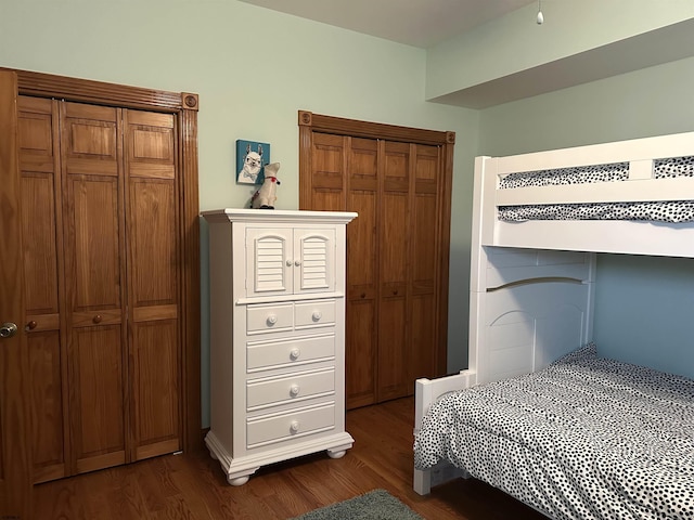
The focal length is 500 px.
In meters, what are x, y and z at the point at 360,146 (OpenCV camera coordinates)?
(0.09, -0.76, 3.37)

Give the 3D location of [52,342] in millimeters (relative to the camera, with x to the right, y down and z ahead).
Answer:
(-1456, 410, 2496)

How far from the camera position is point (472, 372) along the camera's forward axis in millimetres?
2566

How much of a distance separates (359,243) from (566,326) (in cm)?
139

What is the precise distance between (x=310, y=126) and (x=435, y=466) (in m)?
2.05

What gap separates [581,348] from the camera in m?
3.05

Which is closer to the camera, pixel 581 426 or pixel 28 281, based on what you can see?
pixel 581 426

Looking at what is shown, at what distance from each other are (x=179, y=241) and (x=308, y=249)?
0.73 metres

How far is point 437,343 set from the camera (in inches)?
151

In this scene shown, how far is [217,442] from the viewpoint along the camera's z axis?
8.85 feet

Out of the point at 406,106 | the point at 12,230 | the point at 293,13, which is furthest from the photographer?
the point at 406,106

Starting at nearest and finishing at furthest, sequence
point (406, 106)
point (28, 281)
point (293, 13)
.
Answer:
point (28, 281) < point (293, 13) < point (406, 106)

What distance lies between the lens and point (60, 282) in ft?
8.17

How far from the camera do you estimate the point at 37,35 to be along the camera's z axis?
234 centimetres

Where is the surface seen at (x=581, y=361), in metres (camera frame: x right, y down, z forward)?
(1.38, 0.60, 2.97)

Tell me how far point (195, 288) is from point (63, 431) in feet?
3.14

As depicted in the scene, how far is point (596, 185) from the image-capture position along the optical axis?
2078mm

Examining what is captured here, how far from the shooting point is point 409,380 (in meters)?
3.74

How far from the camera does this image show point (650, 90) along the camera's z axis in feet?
9.29

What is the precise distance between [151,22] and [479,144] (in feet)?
7.99

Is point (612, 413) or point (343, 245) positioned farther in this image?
point (343, 245)

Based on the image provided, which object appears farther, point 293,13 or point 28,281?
point 293,13

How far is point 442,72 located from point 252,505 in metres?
2.86
